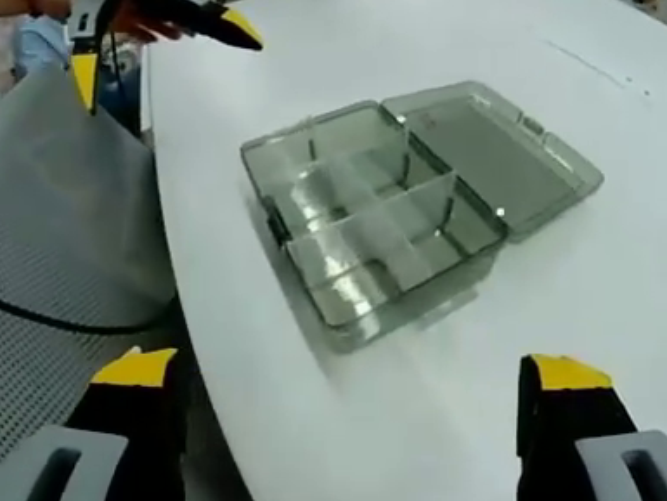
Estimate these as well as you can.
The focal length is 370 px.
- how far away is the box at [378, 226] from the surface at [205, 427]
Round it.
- roughly 16 cm
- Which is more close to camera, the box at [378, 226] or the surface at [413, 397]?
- the surface at [413, 397]
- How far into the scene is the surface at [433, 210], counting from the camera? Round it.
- roughly 23 cm
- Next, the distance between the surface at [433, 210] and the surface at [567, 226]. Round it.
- roughly 11 cm
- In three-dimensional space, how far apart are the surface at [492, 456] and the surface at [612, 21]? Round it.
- roughly 85 cm
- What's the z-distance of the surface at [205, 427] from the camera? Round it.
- roughly 19 cm
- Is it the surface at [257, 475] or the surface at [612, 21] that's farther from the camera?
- the surface at [612, 21]
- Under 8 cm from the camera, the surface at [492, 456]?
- no
